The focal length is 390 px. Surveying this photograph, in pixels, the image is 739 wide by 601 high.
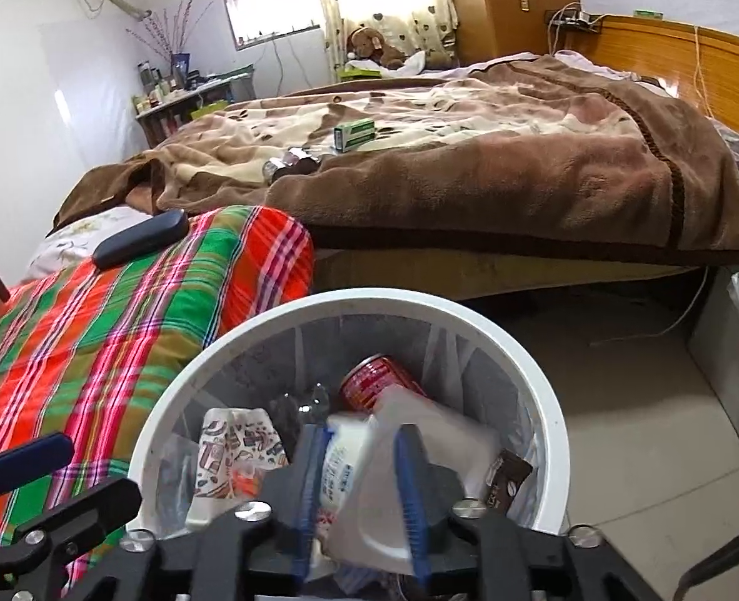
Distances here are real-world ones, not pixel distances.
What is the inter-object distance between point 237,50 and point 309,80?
1.872 ft

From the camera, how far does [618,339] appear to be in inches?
31.89

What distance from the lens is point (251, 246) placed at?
44.9 centimetres

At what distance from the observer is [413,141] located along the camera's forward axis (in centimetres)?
77.2

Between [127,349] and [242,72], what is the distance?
2.631 meters

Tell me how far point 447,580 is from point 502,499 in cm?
10.5

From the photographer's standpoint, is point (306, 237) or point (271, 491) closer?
point (271, 491)

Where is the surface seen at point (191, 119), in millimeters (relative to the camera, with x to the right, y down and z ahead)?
(-1165, -1253, 2193)

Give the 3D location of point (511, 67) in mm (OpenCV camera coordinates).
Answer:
(631, -1050, 1409)

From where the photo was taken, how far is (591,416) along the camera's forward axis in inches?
26.46

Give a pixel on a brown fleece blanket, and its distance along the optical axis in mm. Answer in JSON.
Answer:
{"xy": [520, 178], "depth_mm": 560}

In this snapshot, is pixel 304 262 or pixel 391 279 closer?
pixel 304 262

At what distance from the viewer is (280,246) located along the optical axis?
509mm

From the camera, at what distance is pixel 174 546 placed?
6.2cm

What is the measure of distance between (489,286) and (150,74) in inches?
106.34

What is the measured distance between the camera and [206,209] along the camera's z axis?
2.038 ft

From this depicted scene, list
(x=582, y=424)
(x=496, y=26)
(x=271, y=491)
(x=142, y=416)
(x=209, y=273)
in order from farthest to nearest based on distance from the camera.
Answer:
(x=496, y=26) → (x=582, y=424) → (x=209, y=273) → (x=142, y=416) → (x=271, y=491)

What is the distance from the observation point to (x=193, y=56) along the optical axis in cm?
213.0

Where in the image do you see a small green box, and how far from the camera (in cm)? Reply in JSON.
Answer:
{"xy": [356, 134], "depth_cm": 78.7}
